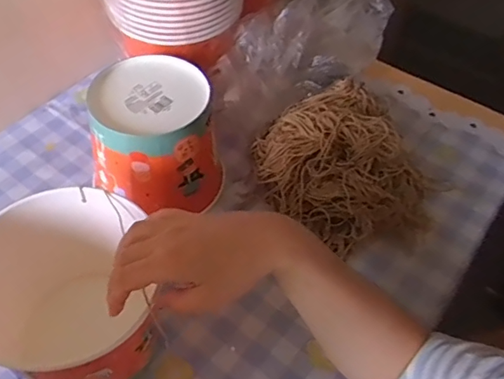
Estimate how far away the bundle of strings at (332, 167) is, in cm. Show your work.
Endpoints: (318, 93), (407, 241)
Actual span ≈ 20.9 cm
Span in the image = sqrt((407 - 318)^2 + (241 - 93)^2) = 173 px
Focal length ≈ 500 px
Depth = focal length * actual span / span in the image = 500 * 20.9 / 173 = 60.4 cm
